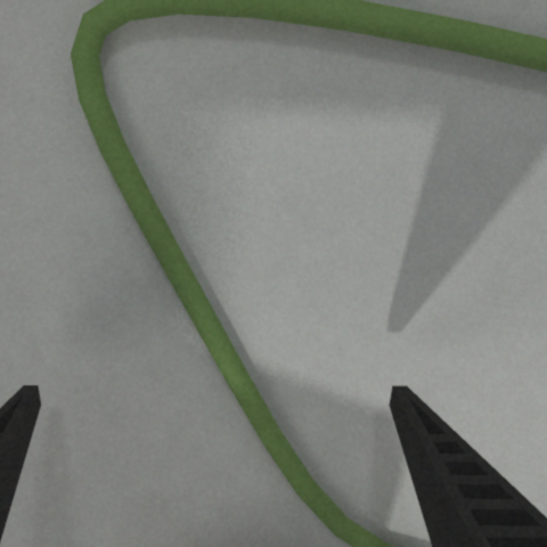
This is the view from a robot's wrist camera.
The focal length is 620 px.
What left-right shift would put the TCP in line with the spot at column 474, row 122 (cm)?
Maybe 5.3 cm right.
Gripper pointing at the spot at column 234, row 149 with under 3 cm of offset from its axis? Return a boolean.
false
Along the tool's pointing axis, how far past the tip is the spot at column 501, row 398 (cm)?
1.1 cm forward.
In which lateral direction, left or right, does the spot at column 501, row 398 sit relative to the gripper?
Right.
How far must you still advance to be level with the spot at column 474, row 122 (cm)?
Still 1.8 cm.
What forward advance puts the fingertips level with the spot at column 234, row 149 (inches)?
Roughly 0.8 in.
